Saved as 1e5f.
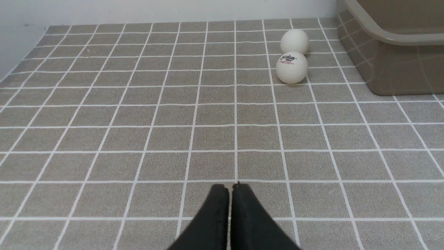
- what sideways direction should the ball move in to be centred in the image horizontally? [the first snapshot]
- Left.
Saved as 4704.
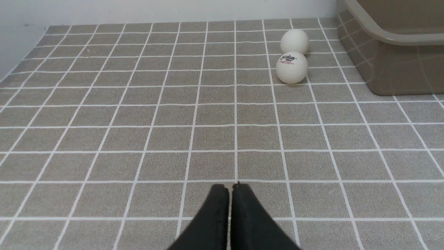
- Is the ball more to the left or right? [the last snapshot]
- Right.
